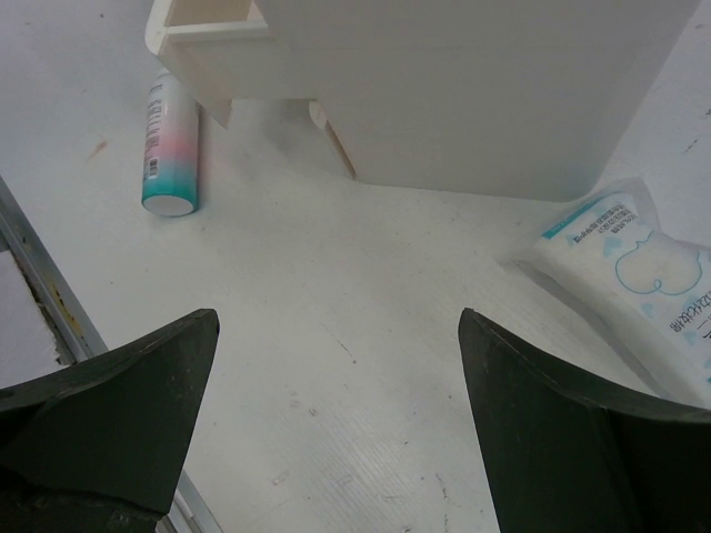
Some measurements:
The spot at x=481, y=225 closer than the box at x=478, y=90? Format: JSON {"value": false}
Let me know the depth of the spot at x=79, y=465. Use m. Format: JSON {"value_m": 0.076}
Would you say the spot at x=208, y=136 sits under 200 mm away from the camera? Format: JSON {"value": false}
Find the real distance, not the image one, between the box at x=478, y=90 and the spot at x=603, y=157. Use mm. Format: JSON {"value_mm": 104}
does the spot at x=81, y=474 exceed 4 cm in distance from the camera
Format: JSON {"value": true}
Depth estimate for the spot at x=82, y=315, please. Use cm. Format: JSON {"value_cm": 40.3}
